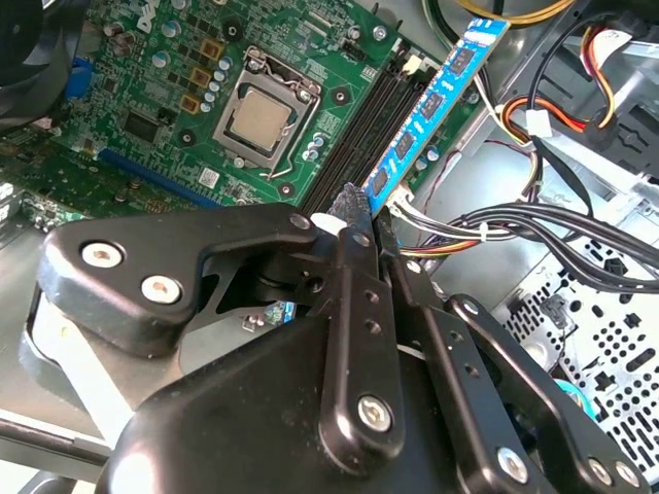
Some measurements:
Question: Depth to point (126,458), please.
1: 32 millimeters
2: 53 millimeters
Answer: 2

Question: Depth to point (72,477), please.
1: 198 millimeters
2: 100 millimeters
Answer: 1

Question: Depth to point (603,308), please.
1: 476 millimeters
2: 286 millimeters
3: 171 millimeters
Answer: 2

Question: Depth to point (215,35), please.
1: 136 millimeters
2: 238 millimeters
Answer: 2

